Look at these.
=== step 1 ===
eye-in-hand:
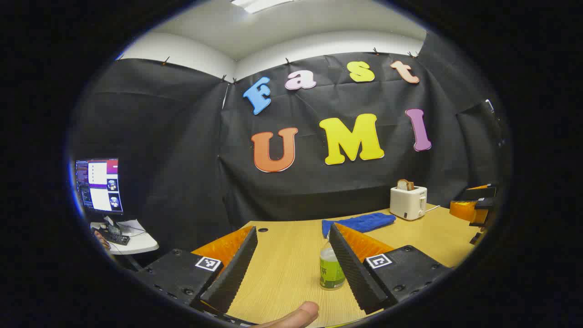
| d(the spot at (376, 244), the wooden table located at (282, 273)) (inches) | 13 |
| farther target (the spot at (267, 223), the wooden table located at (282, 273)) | spot at (267, 223) |
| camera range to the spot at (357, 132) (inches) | 27 |
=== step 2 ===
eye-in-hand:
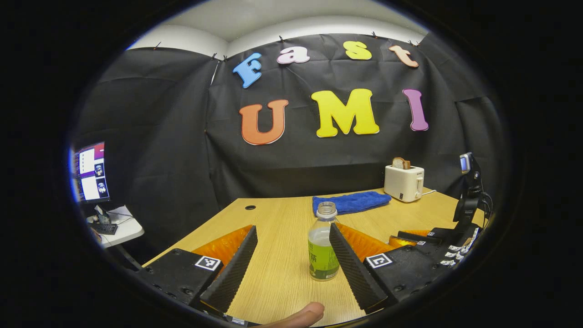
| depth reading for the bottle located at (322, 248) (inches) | 7 |
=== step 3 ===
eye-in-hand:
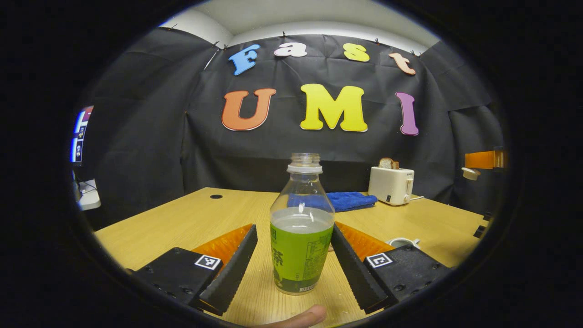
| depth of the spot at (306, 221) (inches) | 4 |
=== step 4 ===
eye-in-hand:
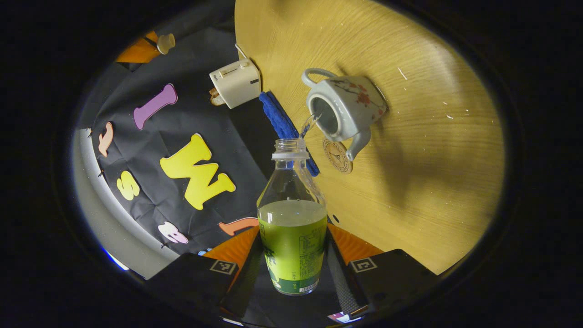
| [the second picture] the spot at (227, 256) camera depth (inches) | 3 |
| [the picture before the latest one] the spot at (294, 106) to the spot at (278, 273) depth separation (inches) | 21 |
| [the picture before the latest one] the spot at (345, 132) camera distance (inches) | 24 |
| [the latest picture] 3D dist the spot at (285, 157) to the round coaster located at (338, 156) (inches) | 12 |
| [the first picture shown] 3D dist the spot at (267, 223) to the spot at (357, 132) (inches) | 29 |
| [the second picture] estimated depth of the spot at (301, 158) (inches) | 28 |
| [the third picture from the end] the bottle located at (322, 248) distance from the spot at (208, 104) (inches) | 39 |
